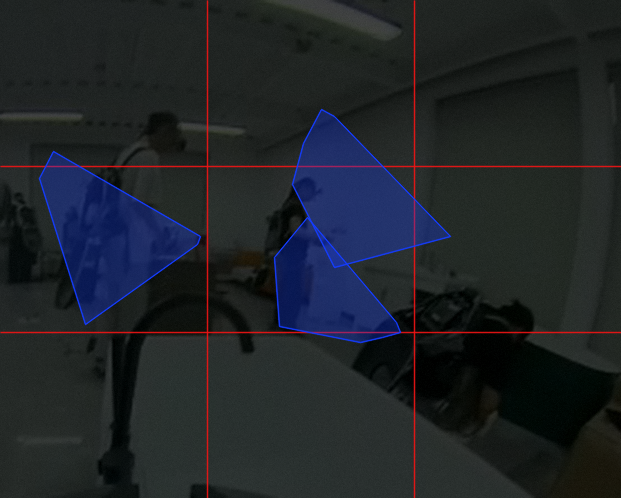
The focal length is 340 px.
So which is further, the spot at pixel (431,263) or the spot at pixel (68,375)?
the spot at pixel (431,263)
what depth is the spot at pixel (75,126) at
4.71 m
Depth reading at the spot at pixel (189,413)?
1.04 m
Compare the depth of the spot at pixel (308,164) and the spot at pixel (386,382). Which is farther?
the spot at pixel (308,164)
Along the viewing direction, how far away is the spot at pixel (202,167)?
5.82 m
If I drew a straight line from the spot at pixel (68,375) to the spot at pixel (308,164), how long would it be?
4.98 m
